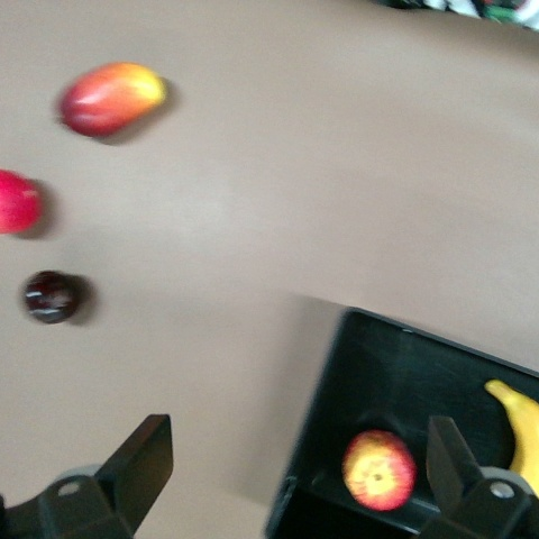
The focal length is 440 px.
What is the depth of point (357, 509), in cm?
50.5
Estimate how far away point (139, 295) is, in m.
0.52
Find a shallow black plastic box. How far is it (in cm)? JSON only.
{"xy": [392, 375], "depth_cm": 49.6}
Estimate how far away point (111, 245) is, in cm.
52.4
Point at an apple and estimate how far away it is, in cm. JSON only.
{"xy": [380, 465], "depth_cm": 43.1}
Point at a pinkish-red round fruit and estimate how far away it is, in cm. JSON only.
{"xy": [2, 204], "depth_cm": 47.6}
